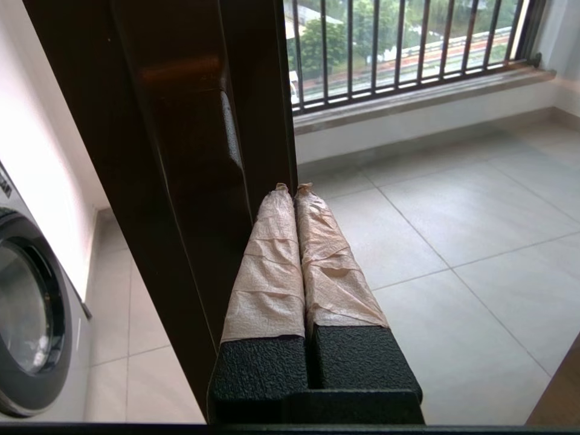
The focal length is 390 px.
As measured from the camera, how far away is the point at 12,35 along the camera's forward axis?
4.237ft

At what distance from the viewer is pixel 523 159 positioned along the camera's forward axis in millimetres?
2060

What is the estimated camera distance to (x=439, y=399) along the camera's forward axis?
1.162 m

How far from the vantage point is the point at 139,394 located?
3.801 ft

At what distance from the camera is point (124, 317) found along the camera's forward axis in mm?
1385

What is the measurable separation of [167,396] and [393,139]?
5.399ft

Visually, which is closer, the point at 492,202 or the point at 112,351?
the point at 112,351

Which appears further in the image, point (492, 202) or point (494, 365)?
point (492, 202)

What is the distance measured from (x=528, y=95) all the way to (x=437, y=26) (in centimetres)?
71.2

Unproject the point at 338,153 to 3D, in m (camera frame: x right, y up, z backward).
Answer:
(0.242, 0.329, -2.053)

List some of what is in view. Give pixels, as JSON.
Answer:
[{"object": "short bar handle", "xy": [227, 136]}]

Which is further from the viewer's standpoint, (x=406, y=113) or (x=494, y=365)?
(x=406, y=113)

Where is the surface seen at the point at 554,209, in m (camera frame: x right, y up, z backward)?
(1.126, 0.032, -1.761)

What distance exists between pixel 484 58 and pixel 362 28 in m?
0.823

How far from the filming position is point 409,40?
2.000 metres

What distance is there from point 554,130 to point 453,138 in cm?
54.5

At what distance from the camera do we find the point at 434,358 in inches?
49.61

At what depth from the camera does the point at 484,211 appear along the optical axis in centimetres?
177.5
